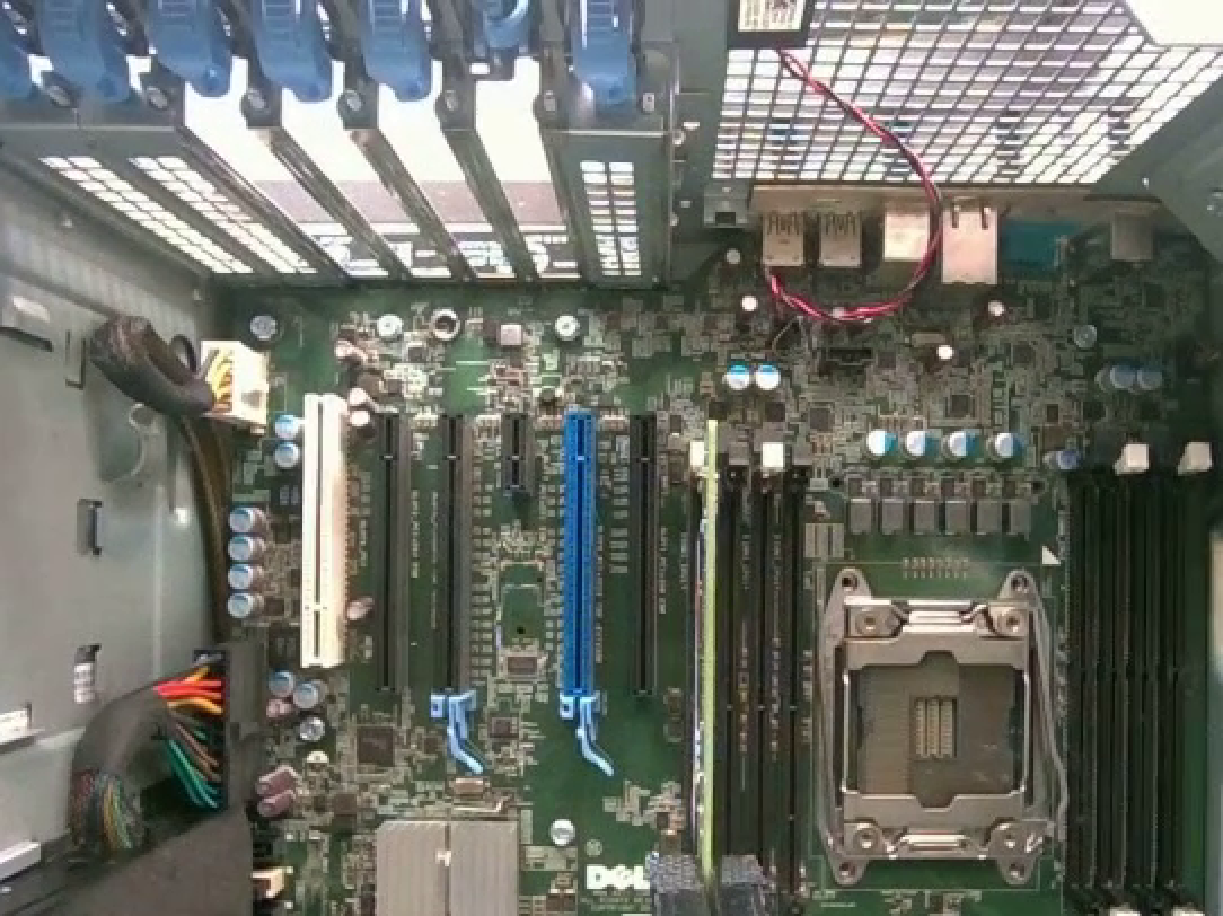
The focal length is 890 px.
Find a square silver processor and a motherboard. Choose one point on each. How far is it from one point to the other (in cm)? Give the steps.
Square silver processor: pixel (926, 765), depth ~ 28.9 cm
Motherboard: pixel (626, 580), depth ~ 29.2 cm
Difference in the image plane ~ 11.5 cm
Depth difference = 29.2 - 28.9 = 0.3 cm
Distance = sqrt(difference in the image plane**2 + depth difference**2) = sqrt(11.5**2 + 0.3**2) = 11.5 cm
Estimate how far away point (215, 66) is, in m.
0.174
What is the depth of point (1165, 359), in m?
0.294
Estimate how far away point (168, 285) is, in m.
0.267
